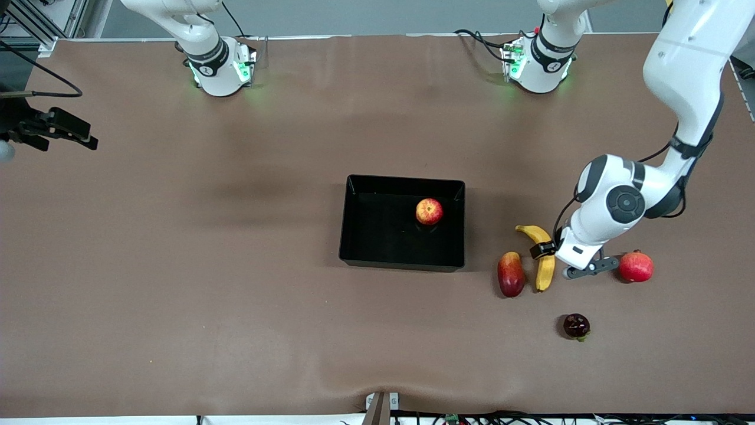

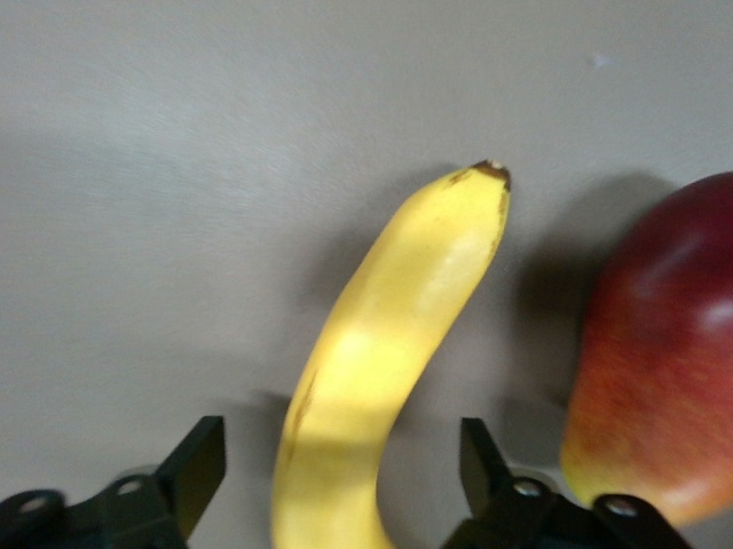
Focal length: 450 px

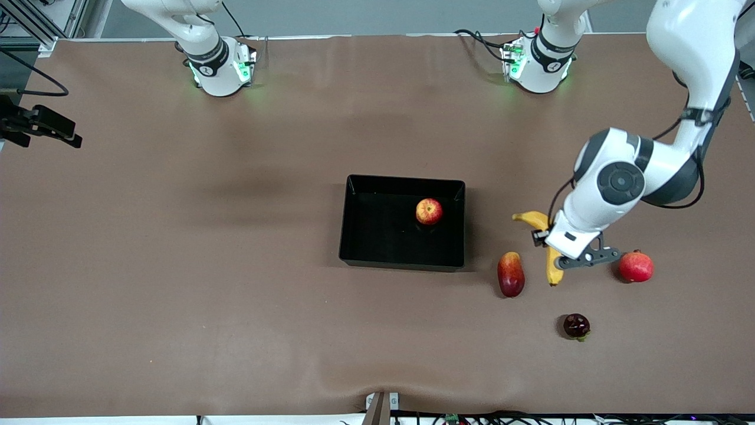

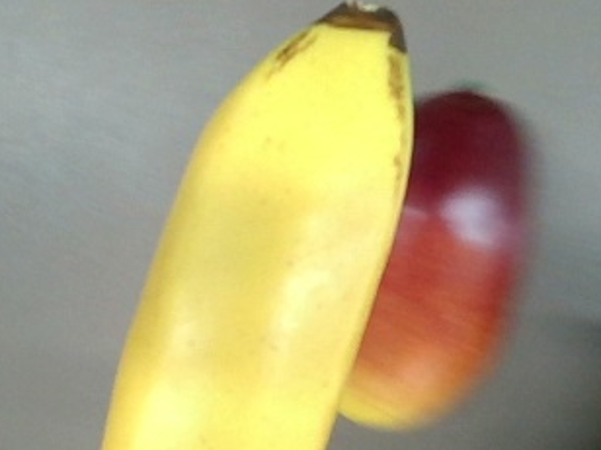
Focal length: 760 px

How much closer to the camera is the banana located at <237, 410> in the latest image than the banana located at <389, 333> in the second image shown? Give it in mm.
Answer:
30 mm.
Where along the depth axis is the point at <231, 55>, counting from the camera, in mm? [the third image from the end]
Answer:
164 mm.
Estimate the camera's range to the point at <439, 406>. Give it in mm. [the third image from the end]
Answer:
181 mm.
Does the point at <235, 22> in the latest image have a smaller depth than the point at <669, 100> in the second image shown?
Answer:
No.
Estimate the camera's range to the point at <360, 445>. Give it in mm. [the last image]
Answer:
308 mm.
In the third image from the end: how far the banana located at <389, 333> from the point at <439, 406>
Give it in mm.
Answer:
59 mm.
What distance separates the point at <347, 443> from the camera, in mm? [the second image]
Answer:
143 mm.
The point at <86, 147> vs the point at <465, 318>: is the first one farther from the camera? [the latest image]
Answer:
Yes.
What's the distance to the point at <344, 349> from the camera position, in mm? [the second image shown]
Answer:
141 mm.
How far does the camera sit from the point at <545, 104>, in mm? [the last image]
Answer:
299 mm.
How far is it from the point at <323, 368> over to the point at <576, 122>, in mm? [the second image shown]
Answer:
129 mm.
